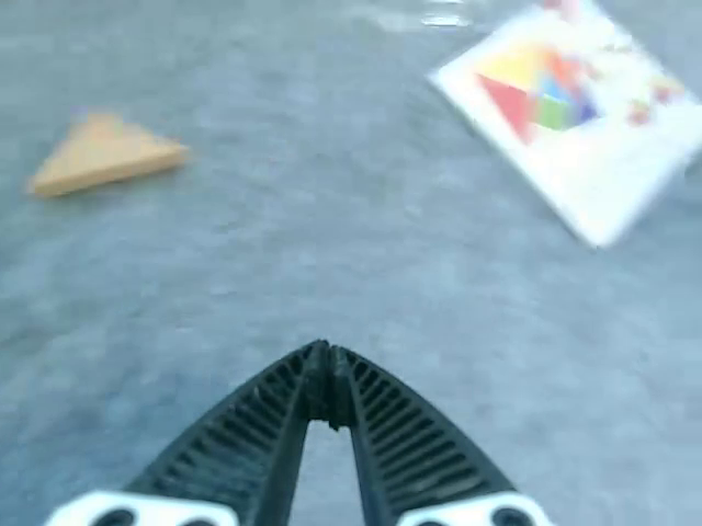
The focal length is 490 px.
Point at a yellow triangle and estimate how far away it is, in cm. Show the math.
Location: (518, 66)
Endpoints: (492, 56), (540, 70)
Apparent span = √((540 − 492)² + (70 − 56)²) = 50 px
Physical span ≈ 2.6 cm
Depth = focal length × physical span ÷ apparent span = 490 × 2.6 ÷ 50 = 25.5 cm
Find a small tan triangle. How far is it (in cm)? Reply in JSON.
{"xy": [103, 150], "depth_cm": 17.5}
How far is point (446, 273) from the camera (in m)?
0.194
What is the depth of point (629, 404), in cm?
18.9
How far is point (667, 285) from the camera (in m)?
0.214
